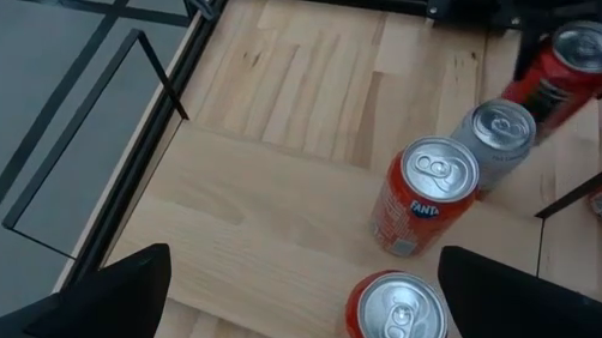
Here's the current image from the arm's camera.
the canned beverage located at (432, 177) distance to camera:
28.0 centimeters.
the canned beverage located at (432, 177) measured width:
6.4 centimeters.
